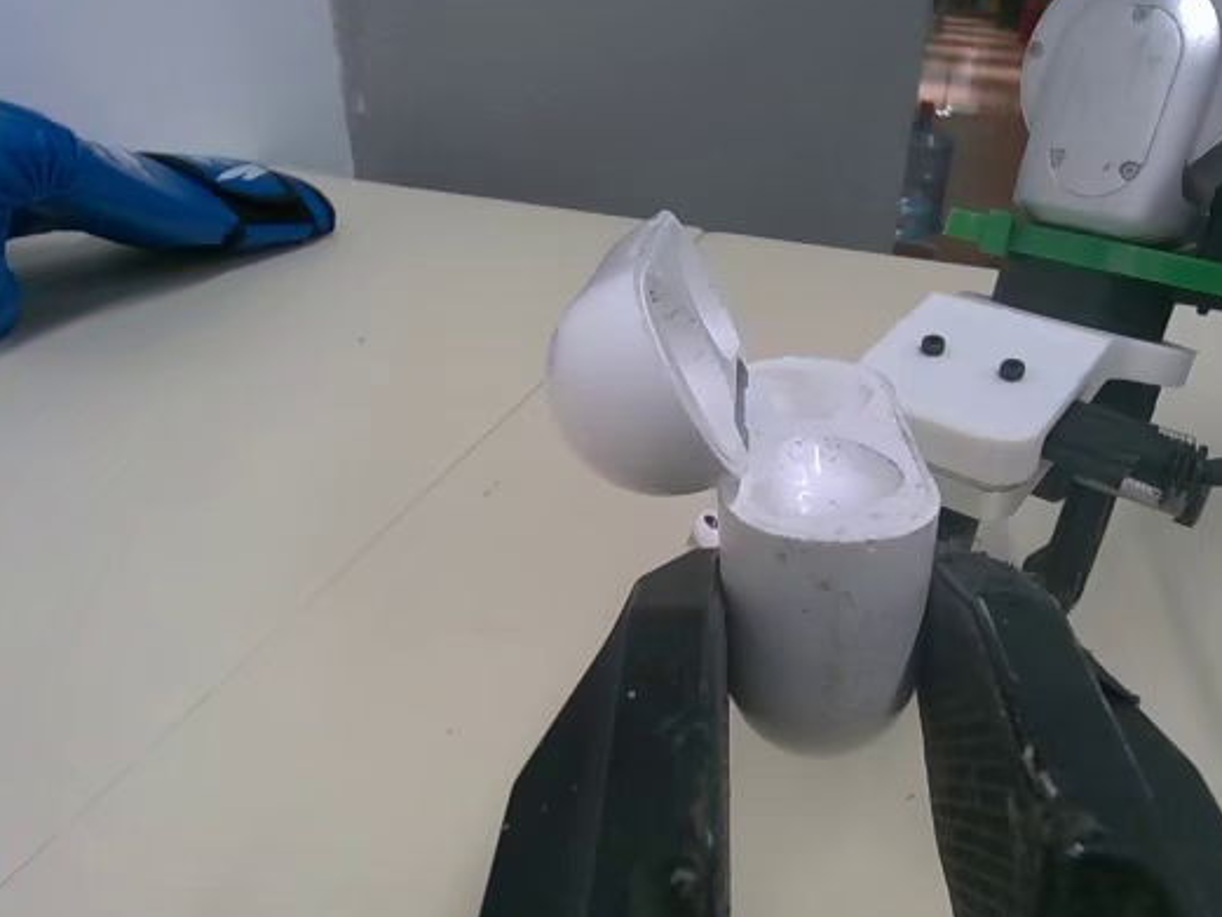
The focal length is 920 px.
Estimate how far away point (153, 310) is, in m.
0.476
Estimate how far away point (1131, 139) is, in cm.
20.9
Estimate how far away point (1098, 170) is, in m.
0.214
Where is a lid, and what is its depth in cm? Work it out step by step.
Location: (643, 355)
Edges: (601, 266), (695, 491)
Span in pixels = sqrt((695 - 601)**2 + (491 - 266)**2) = 244 px
True span ~ 2.3 cm
Depth = focal length * true span / span in pixels = 920 * 2.3 / 244 = 8.7 cm
